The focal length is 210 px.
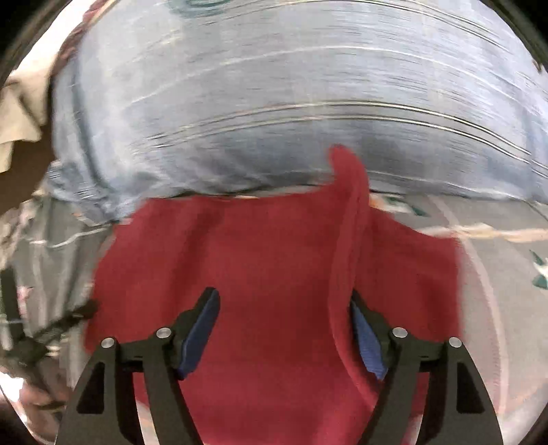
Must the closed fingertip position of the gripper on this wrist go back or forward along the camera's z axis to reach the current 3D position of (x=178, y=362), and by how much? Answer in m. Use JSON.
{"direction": "back", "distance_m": 0.071}

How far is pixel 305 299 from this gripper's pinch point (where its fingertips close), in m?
0.039

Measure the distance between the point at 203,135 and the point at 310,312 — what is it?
208 millimetres

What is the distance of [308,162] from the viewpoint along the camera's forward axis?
21.4 cm

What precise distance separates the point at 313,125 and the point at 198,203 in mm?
153

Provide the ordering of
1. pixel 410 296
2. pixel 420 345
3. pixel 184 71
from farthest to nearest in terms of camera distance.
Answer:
pixel 184 71 > pixel 410 296 > pixel 420 345

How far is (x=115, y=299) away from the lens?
17.5 cm

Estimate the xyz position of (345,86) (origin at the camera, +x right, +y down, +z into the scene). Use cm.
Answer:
(6.2, -13.5, 15.6)

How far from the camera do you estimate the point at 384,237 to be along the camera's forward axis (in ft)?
0.593

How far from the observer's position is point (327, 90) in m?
0.162

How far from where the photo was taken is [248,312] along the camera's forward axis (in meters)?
0.160

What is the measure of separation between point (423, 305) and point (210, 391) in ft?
0.602

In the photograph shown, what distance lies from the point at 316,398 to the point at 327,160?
8.46 inches

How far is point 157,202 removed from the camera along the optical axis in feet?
0.803

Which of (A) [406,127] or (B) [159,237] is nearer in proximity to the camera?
(A) [406,127]

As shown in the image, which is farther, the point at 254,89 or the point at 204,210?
the point at 204,210

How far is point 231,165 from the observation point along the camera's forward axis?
23.0 cm

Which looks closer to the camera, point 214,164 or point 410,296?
point 410,296

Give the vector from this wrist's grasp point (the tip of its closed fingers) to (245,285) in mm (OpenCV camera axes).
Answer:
(-29, 10, 45)

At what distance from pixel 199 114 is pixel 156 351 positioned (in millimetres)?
224

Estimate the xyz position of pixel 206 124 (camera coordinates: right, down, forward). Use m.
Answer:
(-0.078, -0.117, 0.201)

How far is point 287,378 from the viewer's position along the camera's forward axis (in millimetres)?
124

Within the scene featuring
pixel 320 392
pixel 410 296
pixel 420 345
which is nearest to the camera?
pixel 420 345

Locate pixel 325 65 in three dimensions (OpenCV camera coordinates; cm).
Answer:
(4.4, -15.4, 14.9)

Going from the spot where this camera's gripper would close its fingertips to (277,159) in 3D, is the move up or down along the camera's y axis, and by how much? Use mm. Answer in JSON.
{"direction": "up", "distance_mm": 114}

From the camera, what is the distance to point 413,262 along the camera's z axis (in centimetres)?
16.0

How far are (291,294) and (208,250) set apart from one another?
0.094 metres
